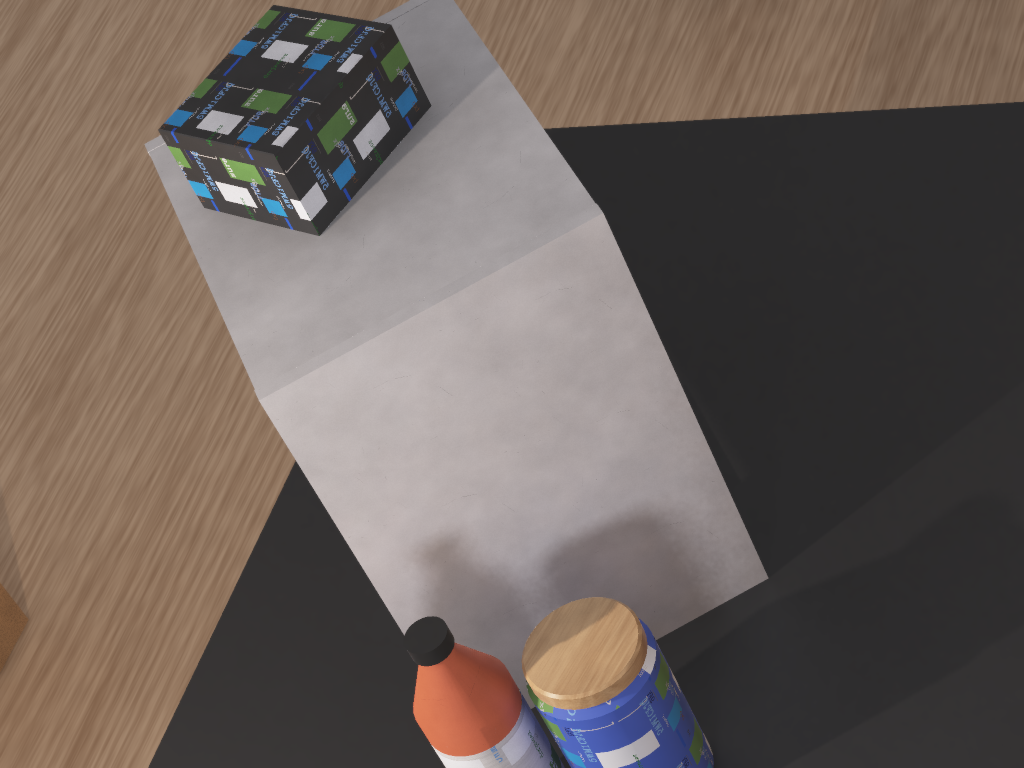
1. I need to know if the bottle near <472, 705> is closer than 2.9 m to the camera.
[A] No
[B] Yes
B
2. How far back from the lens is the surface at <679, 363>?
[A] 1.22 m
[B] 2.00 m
B
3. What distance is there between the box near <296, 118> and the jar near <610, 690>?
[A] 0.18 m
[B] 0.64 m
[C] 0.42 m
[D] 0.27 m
C
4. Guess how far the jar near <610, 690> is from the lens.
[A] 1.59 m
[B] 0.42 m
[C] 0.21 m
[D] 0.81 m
A
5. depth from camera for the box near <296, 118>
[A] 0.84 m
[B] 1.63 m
B
